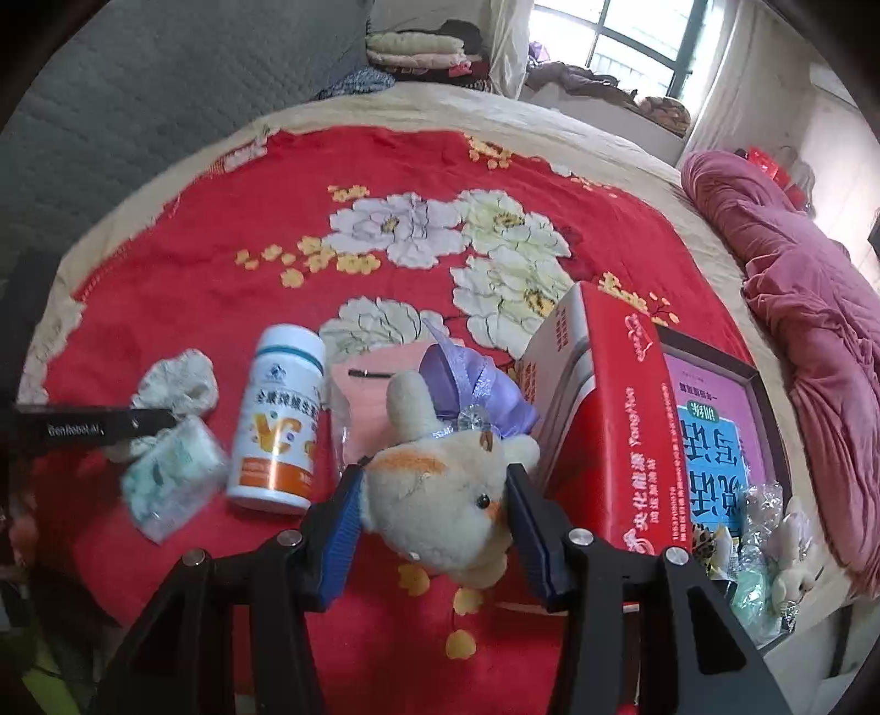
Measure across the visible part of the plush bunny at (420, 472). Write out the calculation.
Actual size ≈ 4.4 cm
Edge pixels: (373, 458), (502, 497)
Size in the image = √((502 - 373)² + (497 - 458)²) = 135 px
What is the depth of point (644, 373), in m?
0.156
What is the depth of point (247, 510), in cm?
16.3
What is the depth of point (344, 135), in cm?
46.9
